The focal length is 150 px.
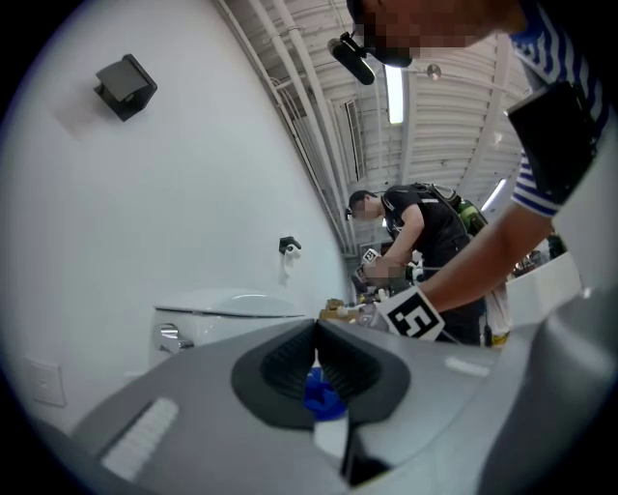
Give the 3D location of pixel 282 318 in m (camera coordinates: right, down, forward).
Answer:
(-0.071, 0.177, 0.331)

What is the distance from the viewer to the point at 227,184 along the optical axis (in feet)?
1.966

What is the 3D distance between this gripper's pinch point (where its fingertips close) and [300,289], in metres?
1.154

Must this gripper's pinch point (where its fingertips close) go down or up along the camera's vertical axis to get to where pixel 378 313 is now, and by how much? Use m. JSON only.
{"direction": "down", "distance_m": 0.041}

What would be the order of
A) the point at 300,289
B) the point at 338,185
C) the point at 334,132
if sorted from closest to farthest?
1. the point at 300,289
2. the point at 334,132
3. the point at 338,185

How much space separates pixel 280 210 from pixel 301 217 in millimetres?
472

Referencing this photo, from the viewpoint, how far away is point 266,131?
1.015 meters

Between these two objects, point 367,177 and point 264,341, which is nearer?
point 264,341

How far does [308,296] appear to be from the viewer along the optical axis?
1356mm

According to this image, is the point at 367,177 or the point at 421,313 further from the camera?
the point at 367,177

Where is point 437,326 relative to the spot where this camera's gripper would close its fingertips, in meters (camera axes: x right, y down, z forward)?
(0.152, 0.048, 0.026)

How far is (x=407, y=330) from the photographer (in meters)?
0.152

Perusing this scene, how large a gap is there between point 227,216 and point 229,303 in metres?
0.512

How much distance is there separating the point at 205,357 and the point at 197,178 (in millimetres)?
637

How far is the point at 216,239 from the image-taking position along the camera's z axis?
519mm

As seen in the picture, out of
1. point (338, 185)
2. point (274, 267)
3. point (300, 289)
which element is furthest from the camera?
point (338, 185)

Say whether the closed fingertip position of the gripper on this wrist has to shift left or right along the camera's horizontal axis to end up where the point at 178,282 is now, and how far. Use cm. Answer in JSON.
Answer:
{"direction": "left", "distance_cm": 41.7}

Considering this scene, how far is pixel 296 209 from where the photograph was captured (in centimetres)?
144.0

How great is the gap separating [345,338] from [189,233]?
557 millimetres

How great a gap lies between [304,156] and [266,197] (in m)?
1.269

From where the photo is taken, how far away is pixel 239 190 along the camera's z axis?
0.678 metres

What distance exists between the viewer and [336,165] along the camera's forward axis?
1.969 metres

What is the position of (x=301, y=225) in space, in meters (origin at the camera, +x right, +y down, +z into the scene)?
(-0.100, -0.214, 1.497)

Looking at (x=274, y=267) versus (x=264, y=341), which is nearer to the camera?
(x=264, y=341)

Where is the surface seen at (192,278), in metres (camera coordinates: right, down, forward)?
(-0.394, 0.109, 0.399)

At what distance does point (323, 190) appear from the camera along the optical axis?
2.488 m

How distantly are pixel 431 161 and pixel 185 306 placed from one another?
3.510 m
